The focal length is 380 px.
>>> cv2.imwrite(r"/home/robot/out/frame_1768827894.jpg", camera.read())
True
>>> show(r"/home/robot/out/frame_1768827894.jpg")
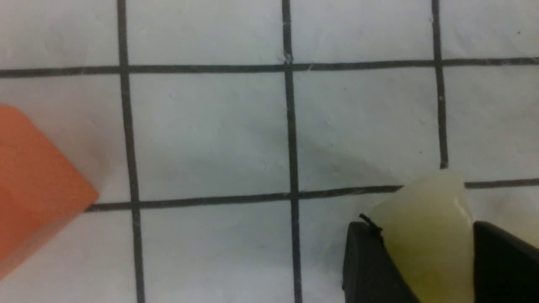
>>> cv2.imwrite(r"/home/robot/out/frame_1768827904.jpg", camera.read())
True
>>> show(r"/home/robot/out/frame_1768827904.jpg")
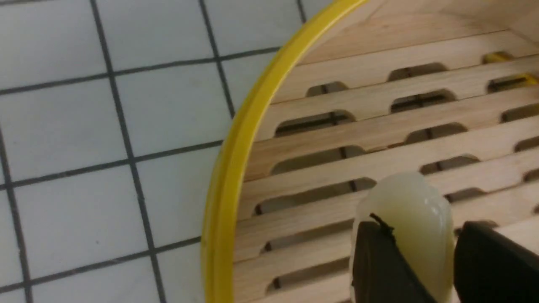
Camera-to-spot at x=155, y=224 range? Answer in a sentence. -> The distance between the lens and the spot at x=155, y=224 is 6.8 inches.
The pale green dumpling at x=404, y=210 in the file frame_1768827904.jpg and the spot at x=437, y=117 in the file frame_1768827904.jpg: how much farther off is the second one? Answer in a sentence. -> The difference in camera distance, the spot at x=437, y=117 in the file frame_1768827904.jpg minus the pale green dumpling at x=404, y=210 in the file frame_1768827904.jpg, is 2.5 inches.
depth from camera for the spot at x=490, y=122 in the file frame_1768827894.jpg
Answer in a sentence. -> The photo places the spot at x=490, y=122 in the file frame_1768827894.jpg at a depth of 4.9 inches.
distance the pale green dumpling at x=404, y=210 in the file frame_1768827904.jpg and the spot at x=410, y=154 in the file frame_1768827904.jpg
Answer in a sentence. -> The distance of the pale green dumpling at x=404, y=210 in the file frame_1768827904.jpg from the spot at x=410, y=154 in the file frame_1768827904.jpg is about 2.5 inches.
